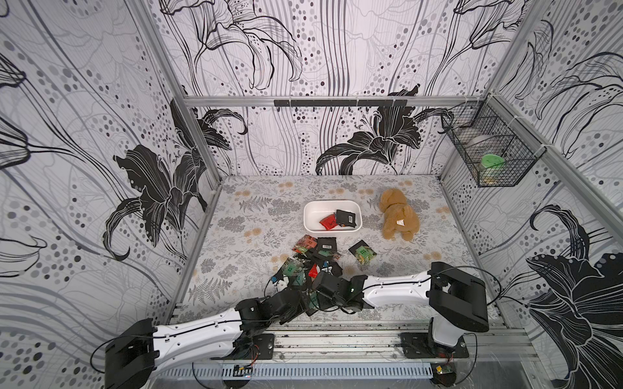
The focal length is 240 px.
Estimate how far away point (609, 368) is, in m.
0.55
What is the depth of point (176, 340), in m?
0.48
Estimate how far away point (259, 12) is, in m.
0.73
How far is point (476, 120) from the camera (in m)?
0.98
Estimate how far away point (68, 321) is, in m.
0.54
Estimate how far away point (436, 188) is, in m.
1.19
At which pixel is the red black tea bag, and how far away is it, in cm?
(306, 242), 96.8 cm
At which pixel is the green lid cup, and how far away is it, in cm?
(491, 167), 72.9 cm
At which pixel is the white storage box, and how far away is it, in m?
(313, 211), 1.073 m
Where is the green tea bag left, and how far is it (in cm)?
(292, 267), 91.7 cm
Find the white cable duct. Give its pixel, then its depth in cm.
(163, 372), 71.9 cm
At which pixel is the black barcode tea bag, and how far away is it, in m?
(326, 246), 0.951 m
